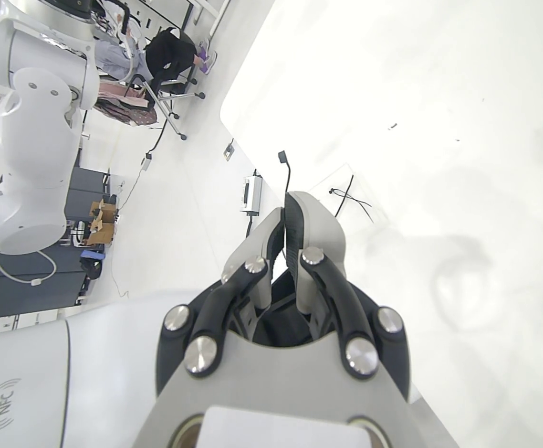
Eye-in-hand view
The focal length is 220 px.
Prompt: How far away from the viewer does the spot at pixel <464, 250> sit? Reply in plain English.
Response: Approximately 22 cm.

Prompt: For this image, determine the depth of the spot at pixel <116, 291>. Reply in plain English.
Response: Maybe 358 cm.

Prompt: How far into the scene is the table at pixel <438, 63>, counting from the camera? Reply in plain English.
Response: The table at pixel <438, 63> sits about 24 cm away.

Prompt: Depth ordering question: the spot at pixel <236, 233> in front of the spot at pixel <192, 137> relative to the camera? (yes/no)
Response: yes

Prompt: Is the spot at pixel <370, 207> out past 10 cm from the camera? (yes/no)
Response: yes

